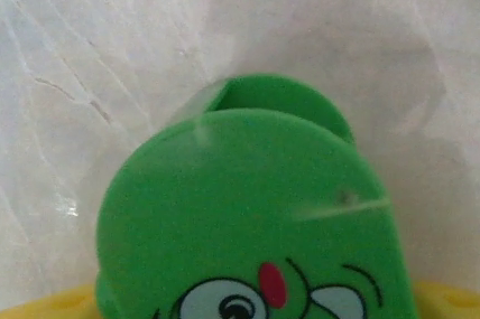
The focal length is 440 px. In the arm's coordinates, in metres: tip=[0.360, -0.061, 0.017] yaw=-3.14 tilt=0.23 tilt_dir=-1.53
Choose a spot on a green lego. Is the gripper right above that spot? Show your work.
Green lego: at (256, 246)
Going straight down, the gripper lands at: (264, 302)
Offset right in the image ≈ -0.002 m
Offset up in the image ≈ 0.024 m
Image right, in the arm's axes = (cos(yaw), sin(yaw)) = (cos(-3.14), sin(-3.14)) = (-1.000, -0.002)
Image up, in the arm's axes = (-sin(yaw), cos(yaw)) = (0.002, -1.000)
Move = offset right × image right + offset up × image up = -0.002 × (-1.000, -0.002) + 0.024 × (0.002, -1.000) = (0.002, -0.024) m
New position = tip + move = (0.360, -0.061) + (0.002, -0.024) = (0.362, -0.085) m
Length of the move = √(0.002² + (-0.024)²) = 0.024 m
Lined up (within 0.02 m)? 0.024 ≥ 0.02, so no
